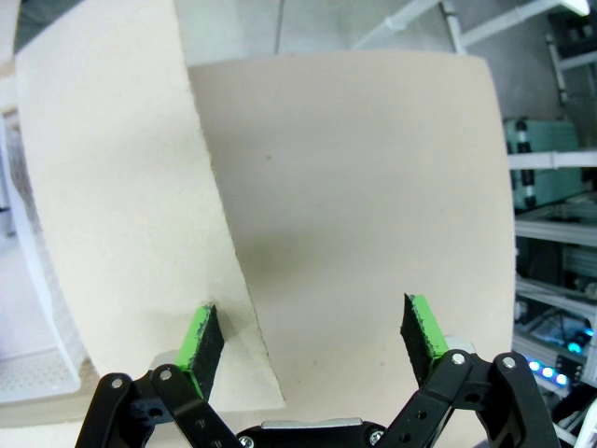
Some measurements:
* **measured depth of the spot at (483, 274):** 37.6 cm
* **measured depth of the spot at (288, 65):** 28.9 cm
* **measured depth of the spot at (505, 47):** 141.9 cm
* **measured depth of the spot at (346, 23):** 115.8 cm
